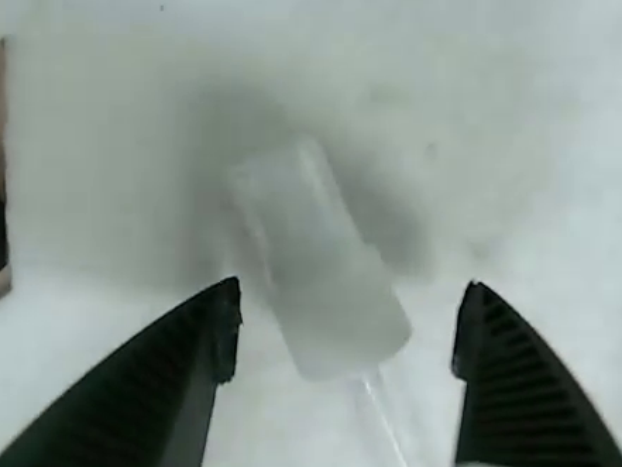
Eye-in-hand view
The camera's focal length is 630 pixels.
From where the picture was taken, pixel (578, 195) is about 15 cm away.
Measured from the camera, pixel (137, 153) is 13 cm away.
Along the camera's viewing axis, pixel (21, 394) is 14 cm out.
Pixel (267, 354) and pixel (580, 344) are 7 cm apart.
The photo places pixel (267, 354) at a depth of 14 cm.
